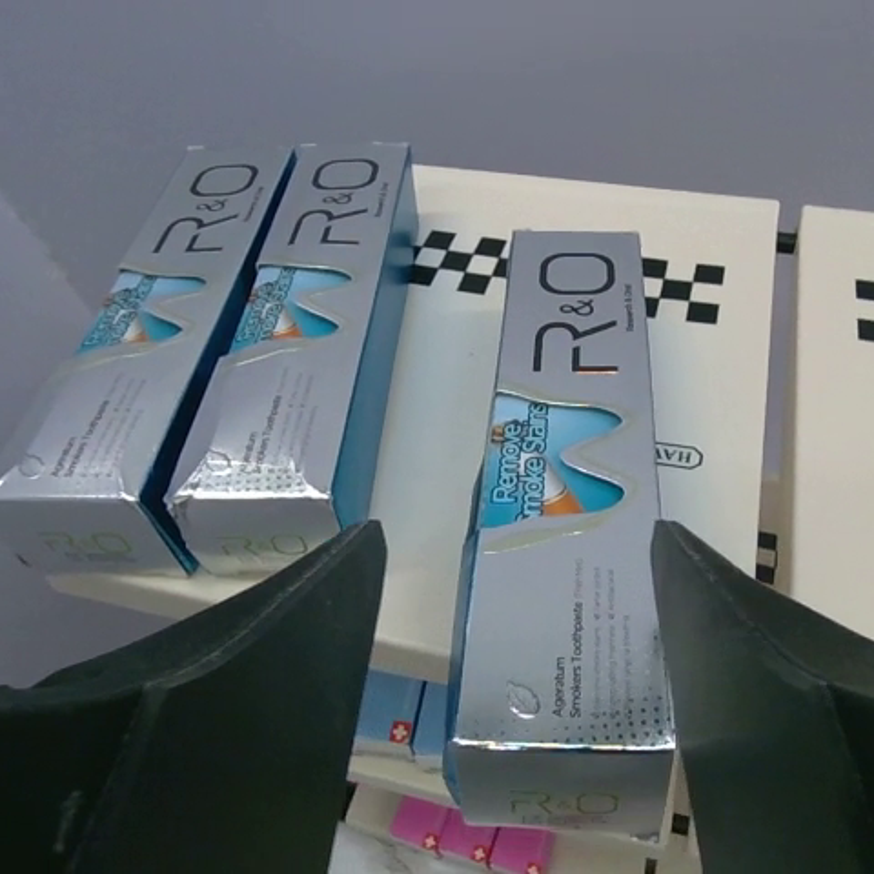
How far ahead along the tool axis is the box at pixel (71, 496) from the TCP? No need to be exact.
3 cm
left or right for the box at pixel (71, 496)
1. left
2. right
1
